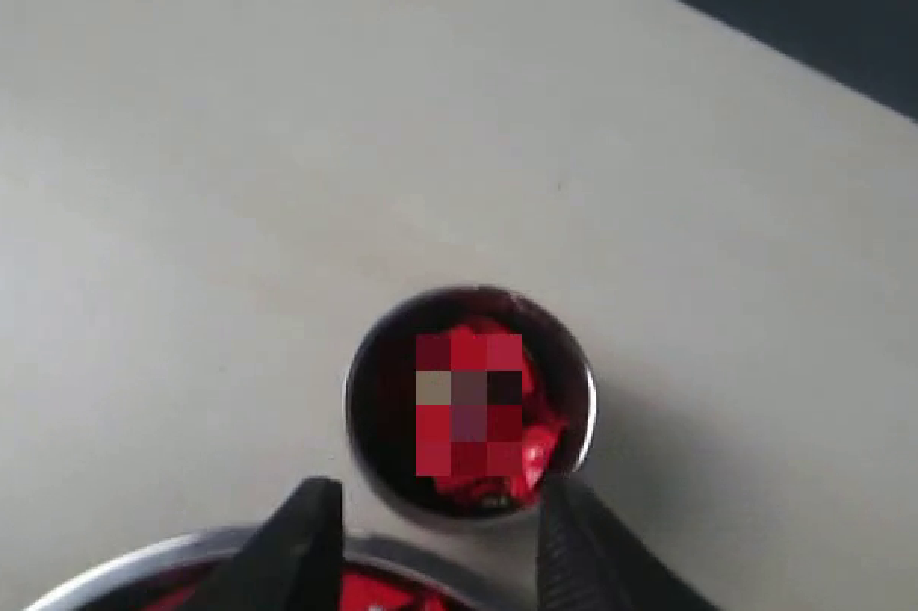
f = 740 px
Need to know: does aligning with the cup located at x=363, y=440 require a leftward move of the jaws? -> yes
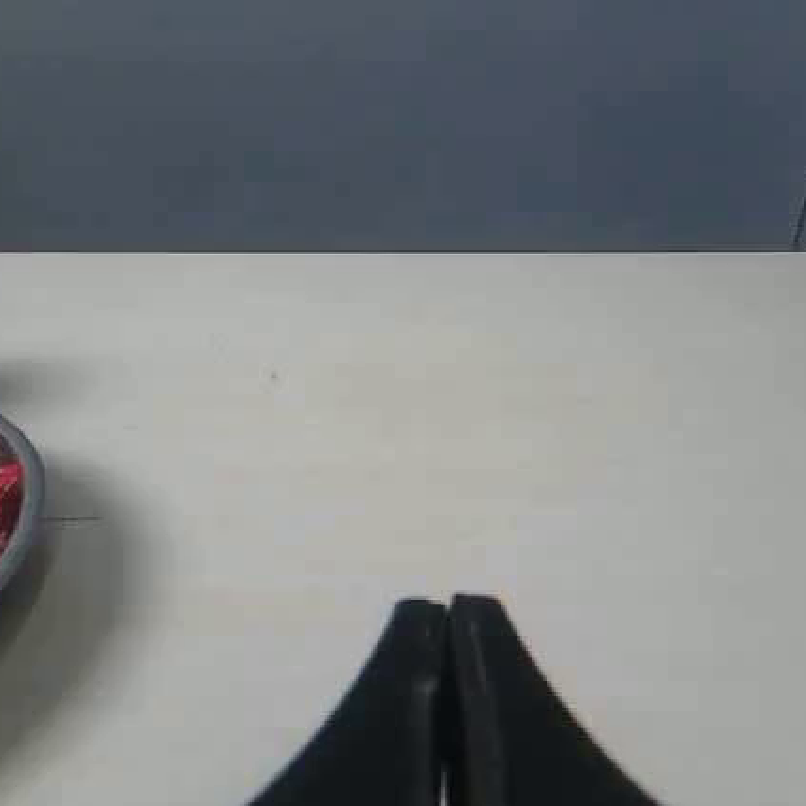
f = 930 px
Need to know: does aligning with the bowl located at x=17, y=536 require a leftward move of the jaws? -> yes
